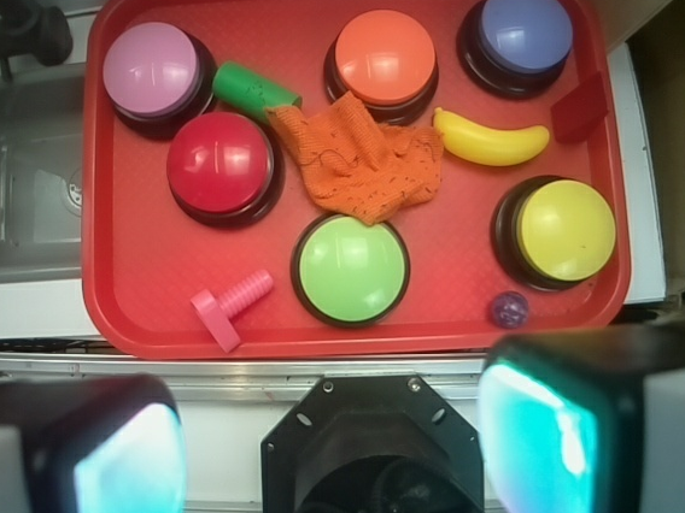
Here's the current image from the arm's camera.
Given 5 inches, is the small purple ball nearer the camera than that?
No

Any orange cloth in view?
Yes

Where in the image do you see a yellow banana, and how far from the camera (in inches)?
column 492, row 141, 11.2 inches

Estimate, in the real 3D scene, the distance from the point at column 128, row 210 to the point at column 95, row 113. Measure in inches.
3.0 inches

Find the green button and give the pixel.
column 350, row 267

